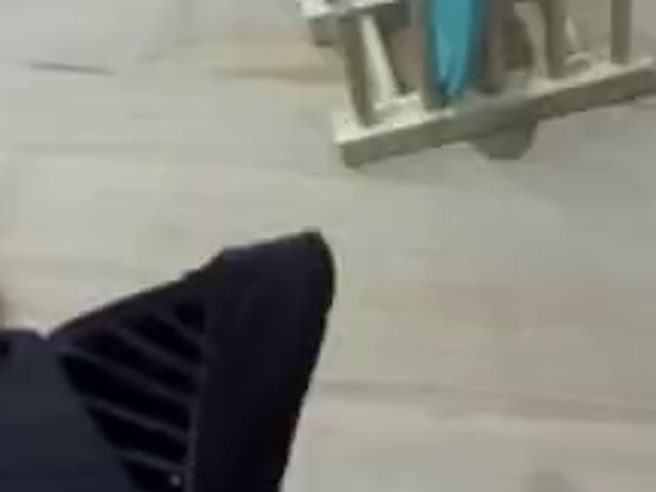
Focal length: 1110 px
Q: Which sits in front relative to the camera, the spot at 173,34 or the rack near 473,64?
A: The rack near 473,64.
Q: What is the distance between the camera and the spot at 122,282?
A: About 415 millimeters.
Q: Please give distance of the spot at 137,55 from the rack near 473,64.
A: About 160 millimeters.
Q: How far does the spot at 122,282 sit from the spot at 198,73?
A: About 98 millimeters.
